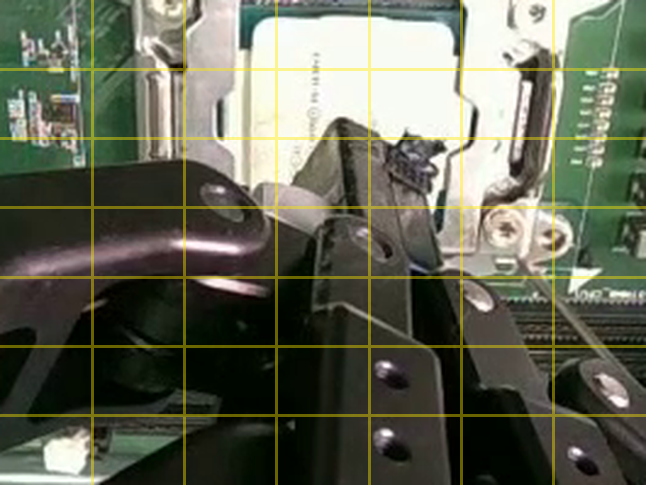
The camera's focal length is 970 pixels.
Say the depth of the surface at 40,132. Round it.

The camera is 0.20 metres from the surface at 40,132.

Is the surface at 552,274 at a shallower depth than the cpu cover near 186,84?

no

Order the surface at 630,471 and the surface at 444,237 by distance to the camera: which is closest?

The surface at 630,471 is nearer the lens.

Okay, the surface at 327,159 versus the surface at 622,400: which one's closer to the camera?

The surface at 622,400 is nearer the lens.

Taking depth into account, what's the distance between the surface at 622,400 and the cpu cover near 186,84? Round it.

Roughly 0.11 metres in a straight line.

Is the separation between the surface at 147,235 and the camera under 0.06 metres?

no

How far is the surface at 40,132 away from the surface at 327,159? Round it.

It's about 0.07 metres.

